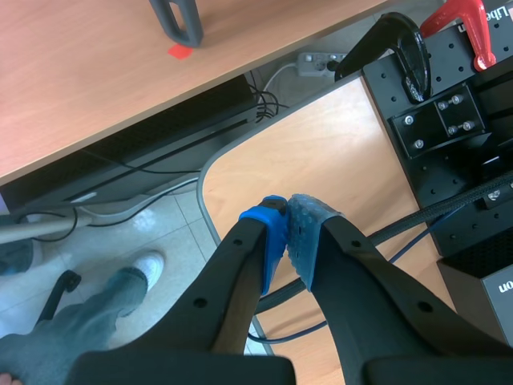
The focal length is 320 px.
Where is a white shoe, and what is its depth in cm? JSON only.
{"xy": [150, 264], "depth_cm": 104.4}
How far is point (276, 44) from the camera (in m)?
0.385
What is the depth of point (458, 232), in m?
0.377
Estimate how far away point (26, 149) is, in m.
0.378
